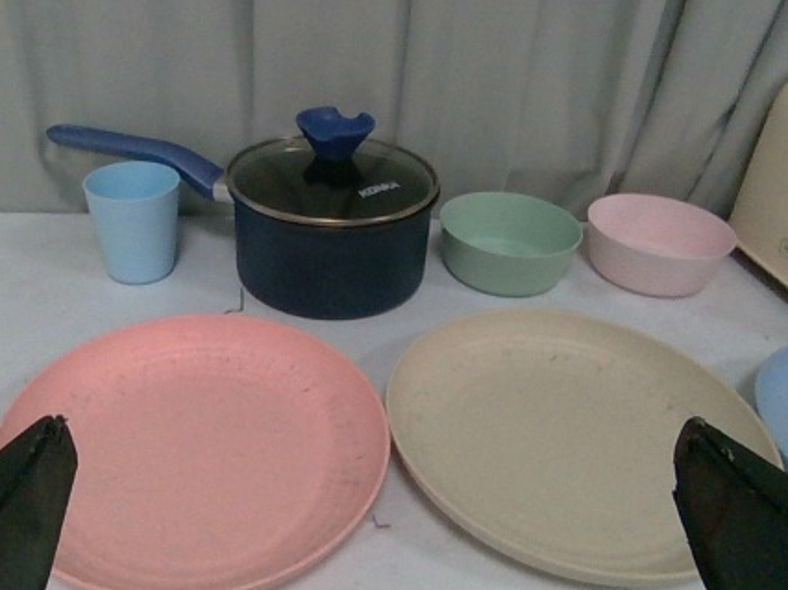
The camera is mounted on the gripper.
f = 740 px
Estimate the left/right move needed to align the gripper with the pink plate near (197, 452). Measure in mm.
Compared with the fingertips, the pink plate near (197, 452) sits off to the side by 65 millimeters left.
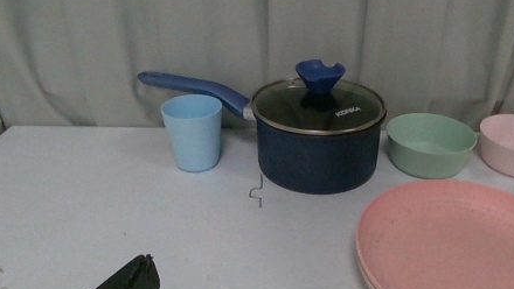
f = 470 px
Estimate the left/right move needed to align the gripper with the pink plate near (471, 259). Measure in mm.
Compared with the fingertips, the pink plate near (471, 259) sits off to the side by 168 millimeters right.
